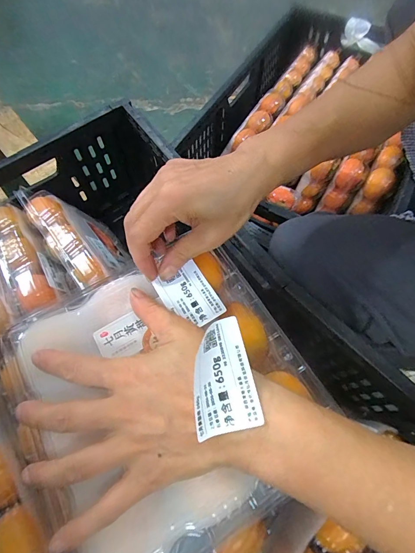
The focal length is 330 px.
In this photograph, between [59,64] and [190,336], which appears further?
[59,64]

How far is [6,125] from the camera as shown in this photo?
2.543 feet

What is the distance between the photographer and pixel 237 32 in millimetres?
1136

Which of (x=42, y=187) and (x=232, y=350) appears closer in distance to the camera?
(x=232, y=350)

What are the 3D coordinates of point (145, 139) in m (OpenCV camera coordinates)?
(-0.095, -0.211, 0.475)

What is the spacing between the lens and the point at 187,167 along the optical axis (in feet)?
0.822

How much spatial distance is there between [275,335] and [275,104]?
0.601 metres

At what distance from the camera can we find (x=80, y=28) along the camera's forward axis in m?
1.131

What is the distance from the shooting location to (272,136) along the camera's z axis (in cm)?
26.5

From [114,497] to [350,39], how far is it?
0.996 metres

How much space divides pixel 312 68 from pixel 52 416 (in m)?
0.942

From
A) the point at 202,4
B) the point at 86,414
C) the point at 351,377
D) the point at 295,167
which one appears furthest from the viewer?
the point at 202,4

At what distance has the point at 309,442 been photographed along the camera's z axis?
19.5 centimetres

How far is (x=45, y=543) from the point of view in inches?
11.95

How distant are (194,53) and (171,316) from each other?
3.717 feet

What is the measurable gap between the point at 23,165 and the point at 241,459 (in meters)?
0.458

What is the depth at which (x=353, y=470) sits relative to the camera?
197 mm

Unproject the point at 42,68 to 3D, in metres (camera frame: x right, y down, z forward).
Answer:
(-0.569, -0.717, 1.029)

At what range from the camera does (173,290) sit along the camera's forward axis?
0.918 ft

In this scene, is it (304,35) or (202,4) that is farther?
(202,4)

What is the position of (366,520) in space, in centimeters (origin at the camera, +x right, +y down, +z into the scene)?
(8.2, 12.4, 19.7)

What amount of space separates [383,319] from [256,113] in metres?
0.504

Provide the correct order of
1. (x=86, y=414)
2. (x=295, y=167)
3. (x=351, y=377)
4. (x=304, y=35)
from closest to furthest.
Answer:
(x=86, y=414) < (x=295, y=167) < (x=351, y=377) < (x=304, y=35)
